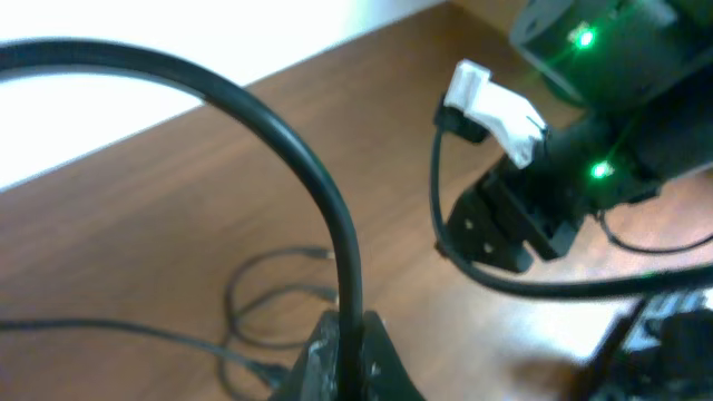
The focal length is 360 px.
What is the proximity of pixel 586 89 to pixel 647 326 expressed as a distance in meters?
0.505

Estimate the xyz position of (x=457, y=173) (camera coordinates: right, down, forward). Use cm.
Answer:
(18.1, -5.1, 65.9)

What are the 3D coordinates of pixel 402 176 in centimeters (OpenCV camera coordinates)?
(7.9, -4.4, 64.1)

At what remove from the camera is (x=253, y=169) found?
1.998ft

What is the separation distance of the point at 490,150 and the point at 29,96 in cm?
73.6

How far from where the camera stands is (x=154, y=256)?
1.649 ft

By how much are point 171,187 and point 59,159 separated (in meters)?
0.179

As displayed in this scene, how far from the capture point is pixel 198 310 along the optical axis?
47.0 centimetres

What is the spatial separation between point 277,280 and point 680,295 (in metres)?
0.603

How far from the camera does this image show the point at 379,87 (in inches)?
30.45

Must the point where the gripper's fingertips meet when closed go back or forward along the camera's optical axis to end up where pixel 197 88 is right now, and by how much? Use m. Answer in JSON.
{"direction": "back", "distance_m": 0.026}

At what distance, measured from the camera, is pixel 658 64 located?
0.511 feet

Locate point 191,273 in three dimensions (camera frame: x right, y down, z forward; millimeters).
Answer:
(-229, 99, 496)

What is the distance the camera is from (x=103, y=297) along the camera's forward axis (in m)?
0.463

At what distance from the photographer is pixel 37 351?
0.421 metres

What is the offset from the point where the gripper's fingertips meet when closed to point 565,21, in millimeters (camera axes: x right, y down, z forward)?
(89, -110, 57)

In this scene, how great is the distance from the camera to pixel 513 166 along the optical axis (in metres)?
0.241

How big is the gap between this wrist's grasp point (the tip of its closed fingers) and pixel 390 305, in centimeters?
42.7

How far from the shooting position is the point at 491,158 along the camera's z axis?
2.267 feet

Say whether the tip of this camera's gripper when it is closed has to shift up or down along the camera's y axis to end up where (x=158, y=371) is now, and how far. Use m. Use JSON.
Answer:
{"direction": "down", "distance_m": 0.168}

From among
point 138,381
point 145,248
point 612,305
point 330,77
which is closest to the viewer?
point 138,381

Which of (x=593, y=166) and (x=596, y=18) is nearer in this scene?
(x=596, y=18)

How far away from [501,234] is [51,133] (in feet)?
2.072

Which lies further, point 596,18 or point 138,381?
point 138,381

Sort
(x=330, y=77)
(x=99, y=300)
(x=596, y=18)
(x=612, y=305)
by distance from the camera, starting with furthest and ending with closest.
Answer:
1. (x=330, y=77)
2. (x=612, y=305)
3. (x=99, y=300)
4. (x=596, y=18)

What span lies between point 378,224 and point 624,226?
0.448 m

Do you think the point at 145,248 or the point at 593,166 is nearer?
the point at 593,166
